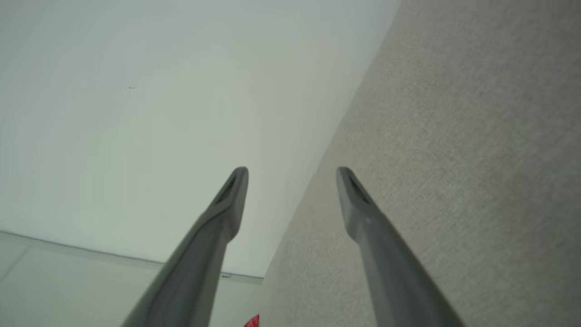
How far away from the viewer does the spot at 514,203 sit, in meters? Digits only.
=> 0.126
which is deeper the spot at 479,305 or the spot at 421,215
=> spot at 421,215
For the log: distance between the spot at 479,305 and the spot at 534,243, in meters? Digits only.
=> 0.051
which is nearer, the spot at 534,243 or the spot at 341,301
=> spot at 534,243
Depth ordering question: the spot at 81,81 in front of the spot at 420,210 relative to the camera?
=> no
